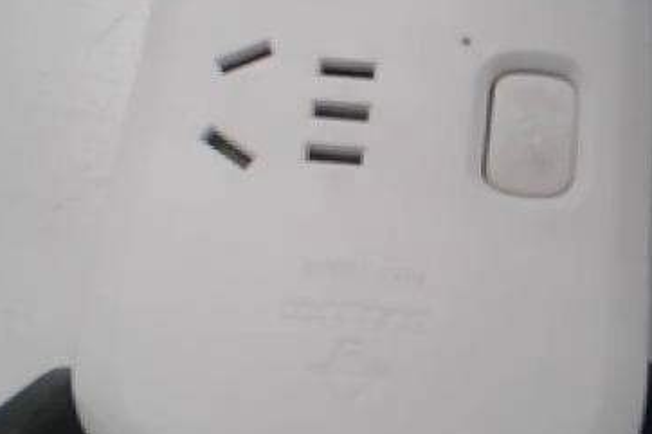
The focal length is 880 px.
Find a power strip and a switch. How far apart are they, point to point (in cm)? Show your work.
Power strip: pixel (368, 307), depth ≈ 10.0 cm
Switch: pixel (532, 130), depth ≈ 10.8 cm
Difference in the image plane ≈ 2.9 cm
Depth difference = 10.8 - 10.0 = 0.8 cm
Straight-line distance = sqrt(difference in the image plane^2 + depth difference^2) = sqrt(2.9^2 + 0.8^2) = 3.0 cm
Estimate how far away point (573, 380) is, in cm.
9.7
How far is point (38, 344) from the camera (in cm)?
13.9
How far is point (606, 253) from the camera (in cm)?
10.2
